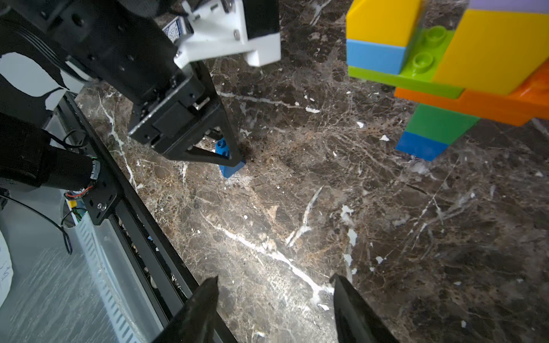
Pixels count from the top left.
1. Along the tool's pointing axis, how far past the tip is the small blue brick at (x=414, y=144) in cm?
10.2
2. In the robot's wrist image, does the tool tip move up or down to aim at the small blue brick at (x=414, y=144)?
up
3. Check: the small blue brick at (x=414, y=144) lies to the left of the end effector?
No
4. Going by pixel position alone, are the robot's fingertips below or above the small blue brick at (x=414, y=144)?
Below
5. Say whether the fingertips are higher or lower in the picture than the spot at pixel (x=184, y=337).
Higher
